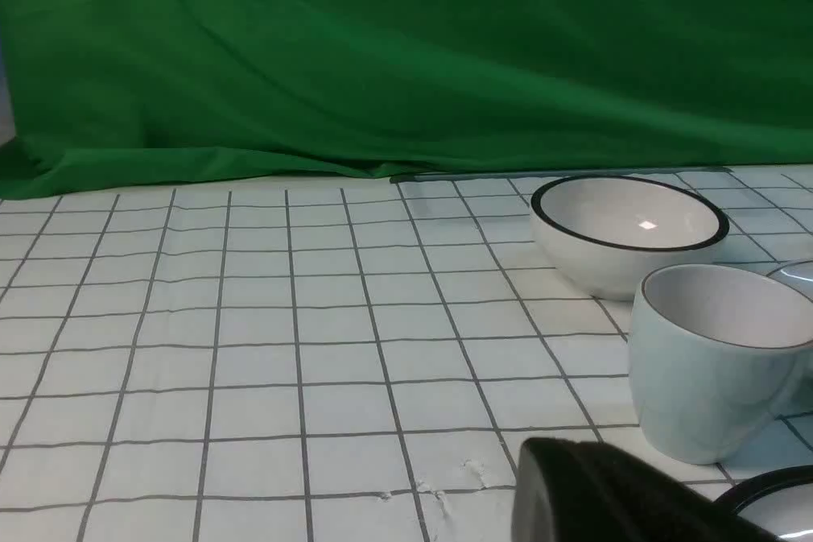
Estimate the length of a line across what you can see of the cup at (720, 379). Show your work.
True size ≈ 9.0 cm
Endpoints: (720, 266), (720, 461)
Size in pixels = 461 − 266 = 195 px
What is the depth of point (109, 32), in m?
0.60
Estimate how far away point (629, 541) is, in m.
0.09
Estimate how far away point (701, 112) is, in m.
0.64
